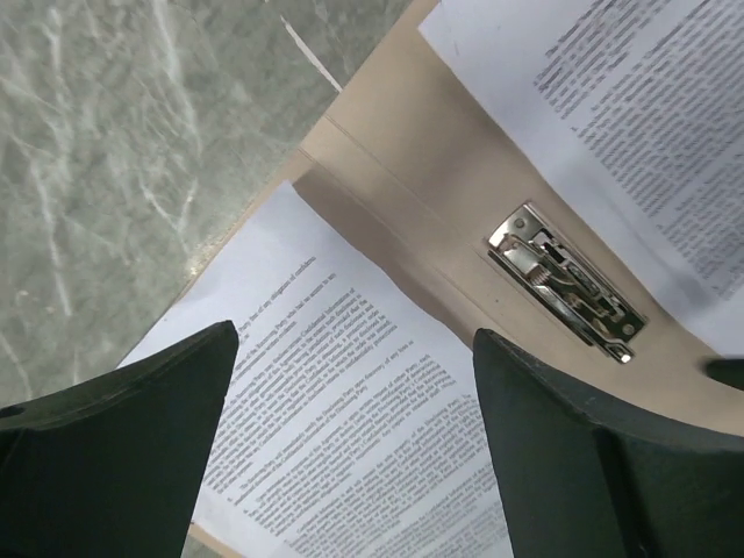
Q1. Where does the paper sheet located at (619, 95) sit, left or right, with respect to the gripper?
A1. Looks like right.

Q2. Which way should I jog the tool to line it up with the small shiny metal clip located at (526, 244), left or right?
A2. Should be right.

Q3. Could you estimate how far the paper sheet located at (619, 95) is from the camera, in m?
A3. Looks like 0.216 meters.

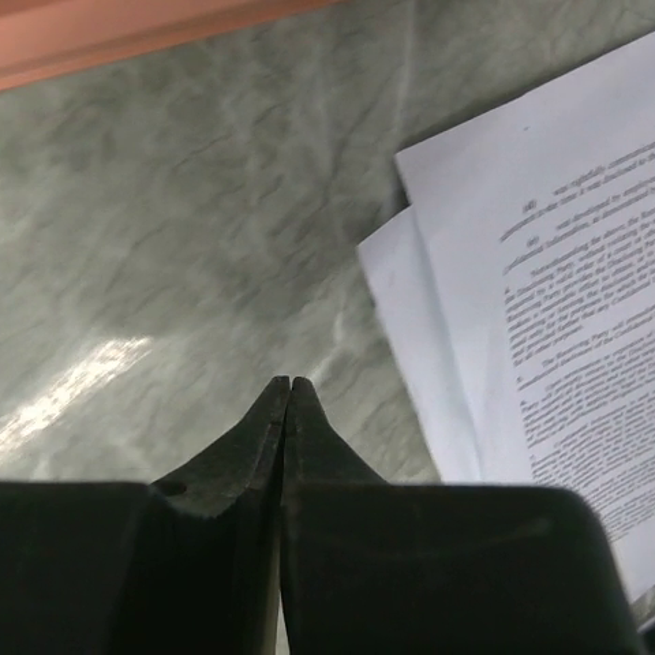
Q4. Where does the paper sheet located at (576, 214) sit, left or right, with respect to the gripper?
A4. Looks like right.

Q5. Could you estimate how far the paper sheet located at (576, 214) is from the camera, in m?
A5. Looks like 0.184 meters.

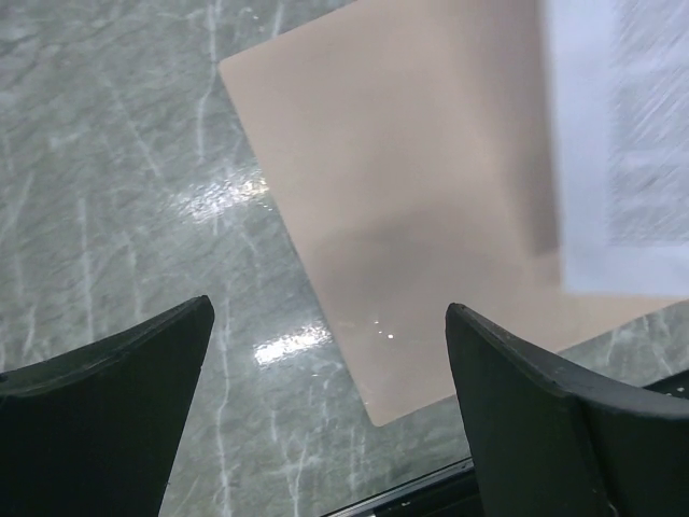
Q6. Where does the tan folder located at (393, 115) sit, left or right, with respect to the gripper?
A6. Looks like right.

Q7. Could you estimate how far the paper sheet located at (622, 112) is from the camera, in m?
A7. Looks like 0.203 meters.

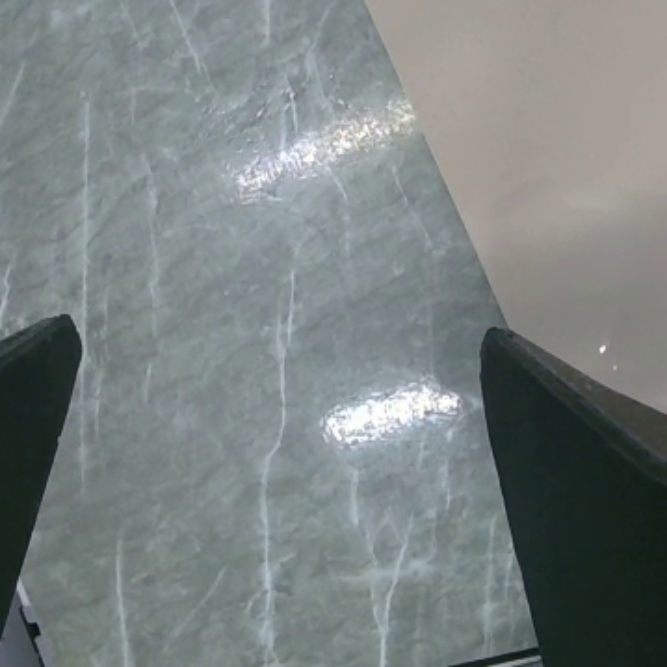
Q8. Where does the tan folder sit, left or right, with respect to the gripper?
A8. Looks like right.

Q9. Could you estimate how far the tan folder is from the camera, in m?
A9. Looks like 0.301 meters.

